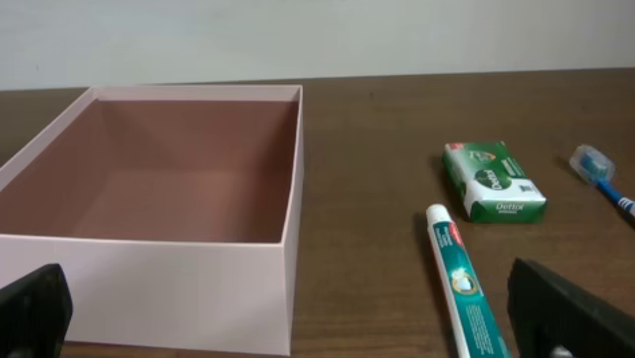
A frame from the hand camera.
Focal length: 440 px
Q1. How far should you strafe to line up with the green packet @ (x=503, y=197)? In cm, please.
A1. That's 17.5 centimetres to the right.

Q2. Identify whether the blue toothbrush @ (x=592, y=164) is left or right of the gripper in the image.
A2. The answer is right.

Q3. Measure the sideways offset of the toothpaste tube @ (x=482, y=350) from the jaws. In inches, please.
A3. Estimate: 4.5 inches to the right.

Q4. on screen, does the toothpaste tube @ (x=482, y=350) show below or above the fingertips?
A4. The toothpaste tube @ (x=482, y=350) appears below the fingertips in the photo.

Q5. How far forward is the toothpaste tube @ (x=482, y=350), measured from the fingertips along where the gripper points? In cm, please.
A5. 9.7 centimetres.

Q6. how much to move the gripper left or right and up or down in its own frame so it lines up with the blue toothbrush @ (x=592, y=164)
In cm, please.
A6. It's 28.2 centimetres to the right and 11.9 centimetres down in the gripper's frame.

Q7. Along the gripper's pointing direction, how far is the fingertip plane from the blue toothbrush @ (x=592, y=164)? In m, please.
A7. 0.270 metres forward.

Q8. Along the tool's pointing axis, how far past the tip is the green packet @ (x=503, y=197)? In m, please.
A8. That'd be 0.216 metres.

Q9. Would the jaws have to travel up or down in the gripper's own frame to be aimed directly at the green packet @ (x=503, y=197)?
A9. For pointing at the green packet @ (x=503, y=197), the required vertical shift in the gripper's frame is down.

